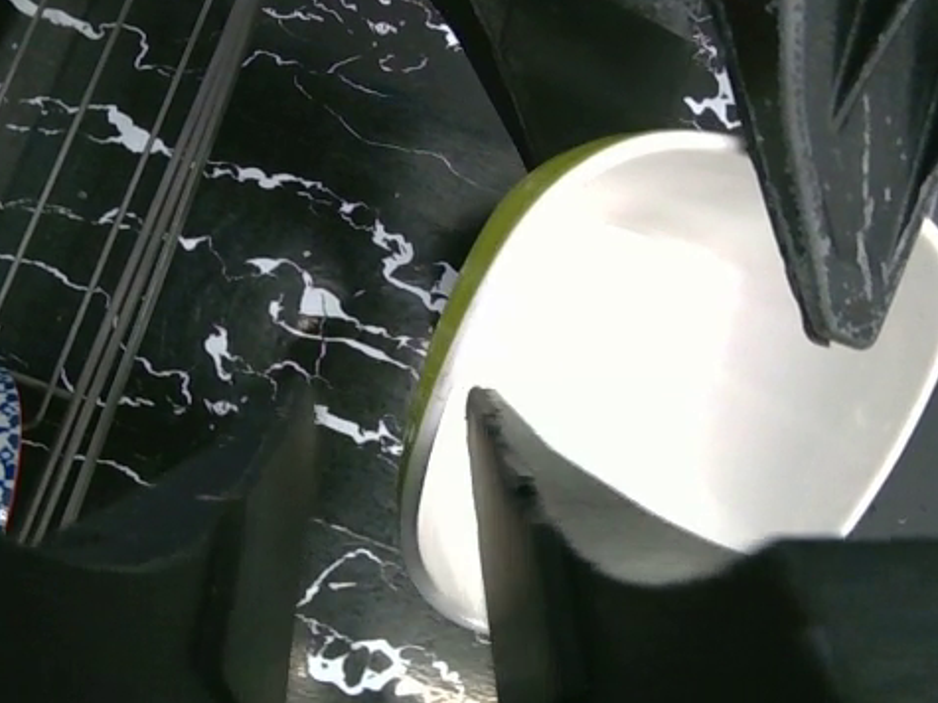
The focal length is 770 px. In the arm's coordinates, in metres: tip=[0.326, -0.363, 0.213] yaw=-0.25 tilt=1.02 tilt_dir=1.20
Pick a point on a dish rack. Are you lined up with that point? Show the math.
Dish rack: pixel (198, 156)
Spot straight below the gripper: (393, 401)
Offset right in the image ~ -0.052 m
Offset up in the image ~ 0.108 m
Image right, in the arm's axes = (cos(yaw), sin(yaw)) = (cos(-0.25), sin(-0.25)) = (0.969, -0.247)
Image up, in the arm's axes = (-sin(yaw), cos(yaw)) = (0.247, 0.969)
Move = offset right * image right + offset up * image up = -0.052 * (0.969, -0.247) + 0.108 * (0.247, 0.969) = (-0.024, 0.117) m
Goal = tip + move = (0.326, -0.363) + (-0.024, 0.117) = (0.302, -0.246) m
Length of the move = sqrt((-0.024)**2 + 0.117**2) = 0.119 m
Lined up (within 0.02 m)? 0.119 >= 0.02, so no
